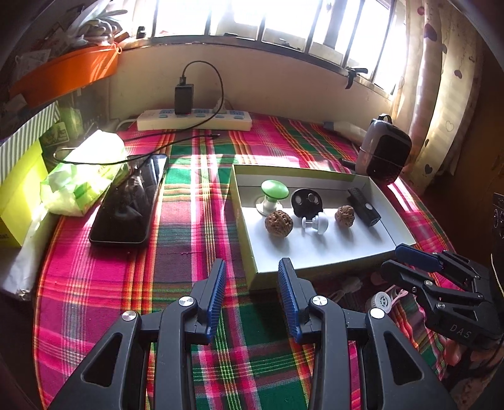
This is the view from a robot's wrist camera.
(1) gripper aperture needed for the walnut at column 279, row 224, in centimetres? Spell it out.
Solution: Three centimetres.
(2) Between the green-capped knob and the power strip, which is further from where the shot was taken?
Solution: The power strip.
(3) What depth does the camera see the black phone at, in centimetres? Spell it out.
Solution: Eighteen centimetres.
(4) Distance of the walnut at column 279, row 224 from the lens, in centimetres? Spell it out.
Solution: Twenty centimetres.
